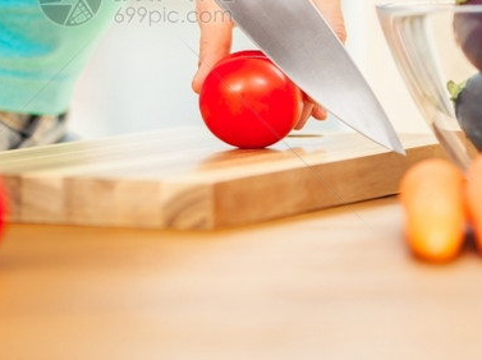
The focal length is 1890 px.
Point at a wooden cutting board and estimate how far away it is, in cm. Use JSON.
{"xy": [194, 180], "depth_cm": 97.5}
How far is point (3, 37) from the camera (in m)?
1.296
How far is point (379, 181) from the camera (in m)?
1.088
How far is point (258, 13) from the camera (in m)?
1.116
